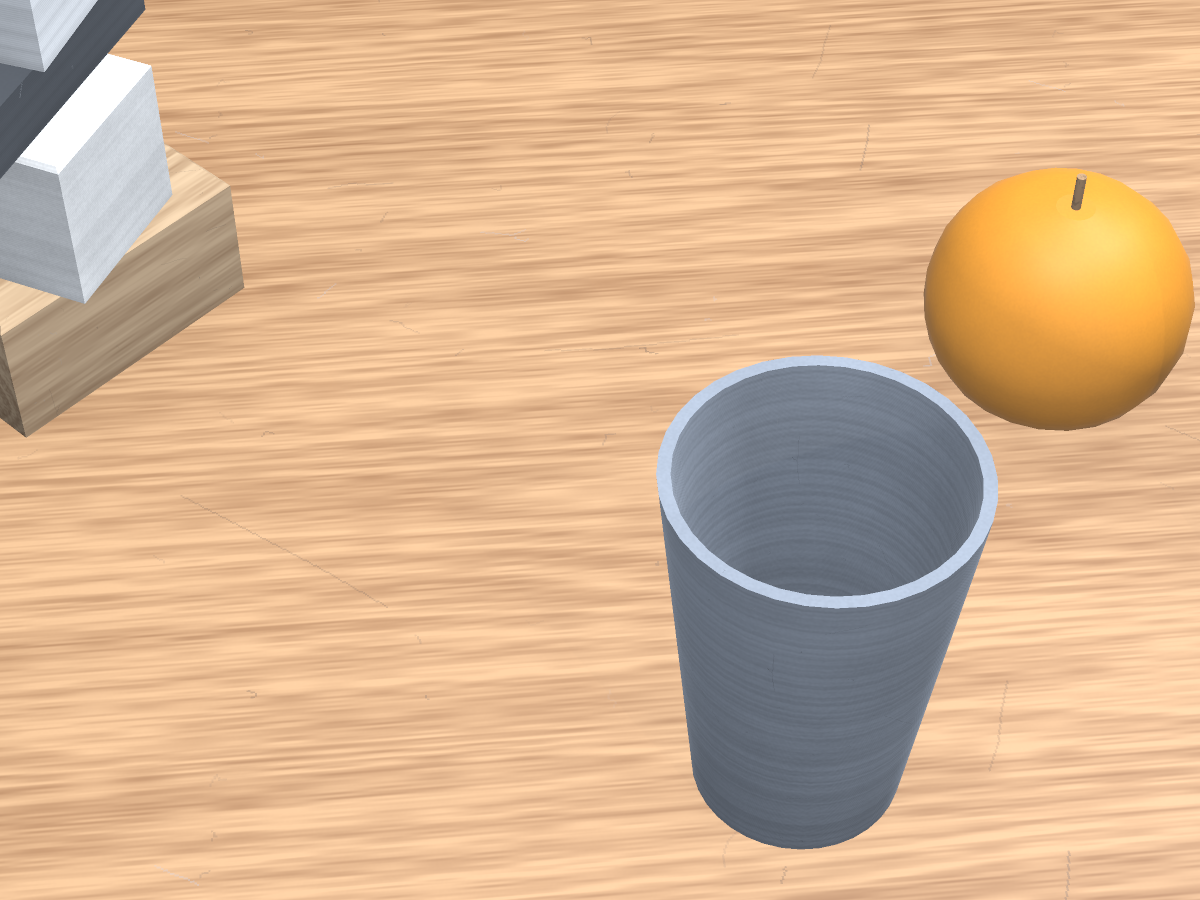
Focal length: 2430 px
From where the picture was taken, the spot at x=341, y=75 is about 29.7 inches away.
The camera's distance to the cup seen at x=821, y=523 comes out to 21.9 inches.
The spot at x=677, y=675 is at a depth of 23.4 inches.
Of the spot at x=765, y=403 and the spot at x=652, y=476, the more remote from the camera is the spot at x=652, y=476.
